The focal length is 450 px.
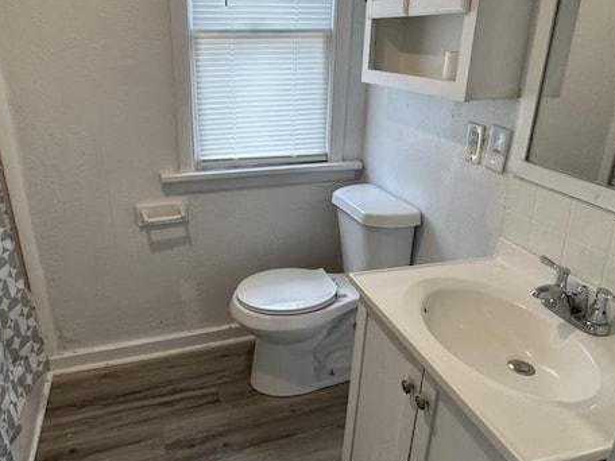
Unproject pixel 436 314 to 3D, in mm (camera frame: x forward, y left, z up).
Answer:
(1227, -332, -218)

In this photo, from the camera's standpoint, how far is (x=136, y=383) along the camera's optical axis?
202 centimetres

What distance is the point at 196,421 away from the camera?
1842 millimetres

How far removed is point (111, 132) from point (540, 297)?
1.58m

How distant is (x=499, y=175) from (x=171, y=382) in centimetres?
160

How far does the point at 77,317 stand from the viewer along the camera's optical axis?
199 centimetres

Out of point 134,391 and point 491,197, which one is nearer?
point 491,197

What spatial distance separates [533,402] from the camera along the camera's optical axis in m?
0.86

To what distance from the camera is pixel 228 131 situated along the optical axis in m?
1.95

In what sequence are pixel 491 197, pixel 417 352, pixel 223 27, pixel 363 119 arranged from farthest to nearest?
pixel 363 119
pixel 223 27
pixel 491 197
pixel 417 352

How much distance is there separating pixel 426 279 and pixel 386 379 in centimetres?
28

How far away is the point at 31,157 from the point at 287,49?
114cm

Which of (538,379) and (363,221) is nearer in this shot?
(538,379)

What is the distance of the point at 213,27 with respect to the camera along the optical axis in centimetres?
177

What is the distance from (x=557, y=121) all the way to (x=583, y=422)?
2.42 feet

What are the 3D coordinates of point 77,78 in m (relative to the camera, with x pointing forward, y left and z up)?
(1.64, 0.88, 0.58)

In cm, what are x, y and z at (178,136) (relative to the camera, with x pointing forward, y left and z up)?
(185, 55, 40)

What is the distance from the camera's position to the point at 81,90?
1660mm

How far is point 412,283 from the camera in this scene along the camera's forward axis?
1233mm

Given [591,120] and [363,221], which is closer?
[591,120]

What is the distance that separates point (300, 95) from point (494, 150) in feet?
3.07

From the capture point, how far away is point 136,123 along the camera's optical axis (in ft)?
5.84

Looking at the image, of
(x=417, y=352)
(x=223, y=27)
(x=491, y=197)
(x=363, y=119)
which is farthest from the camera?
(x=363, y=119)
